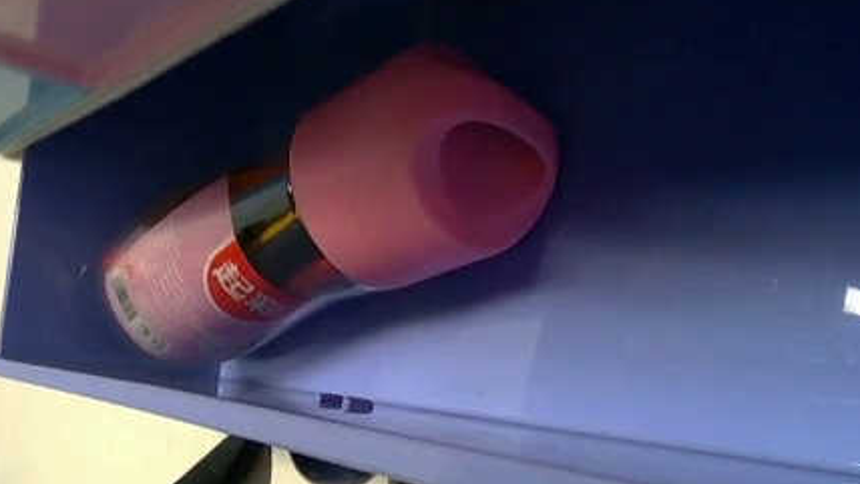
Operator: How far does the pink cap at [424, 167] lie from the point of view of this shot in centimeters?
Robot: 14 cm
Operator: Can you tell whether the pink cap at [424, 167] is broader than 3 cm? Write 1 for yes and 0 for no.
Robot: 1
